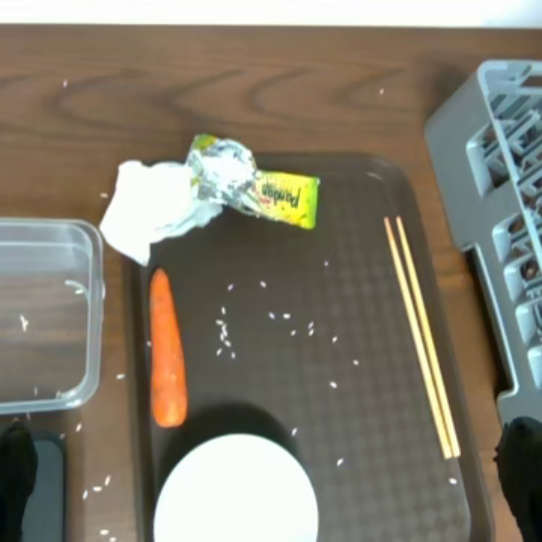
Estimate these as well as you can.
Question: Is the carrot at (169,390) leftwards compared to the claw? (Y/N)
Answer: Y

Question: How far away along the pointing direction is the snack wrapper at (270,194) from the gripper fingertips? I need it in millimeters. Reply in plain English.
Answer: In the gripper's forward direction, the gap from the tips to the snack wrapper at (270,194) measures 402 mm.

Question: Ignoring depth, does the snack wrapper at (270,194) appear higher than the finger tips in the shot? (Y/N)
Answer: Y.

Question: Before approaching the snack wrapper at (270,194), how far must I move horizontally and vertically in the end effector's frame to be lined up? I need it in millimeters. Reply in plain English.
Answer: Aligning the claw with the snack wrapper at (270,194) in the gripper's frame takes 1 mm right and 75 mm down.

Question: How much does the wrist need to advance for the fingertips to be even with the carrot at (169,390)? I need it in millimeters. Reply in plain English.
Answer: The approach-axis offset between the TCP and the carrot at (169,390) is 239 mm.

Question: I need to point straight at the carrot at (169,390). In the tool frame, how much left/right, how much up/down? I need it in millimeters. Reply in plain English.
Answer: The alignment correction needed for the carrot at (169,390) in the end effector's frame is 80 mm left and 187 mm down.

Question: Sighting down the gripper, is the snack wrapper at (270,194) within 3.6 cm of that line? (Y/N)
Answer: N

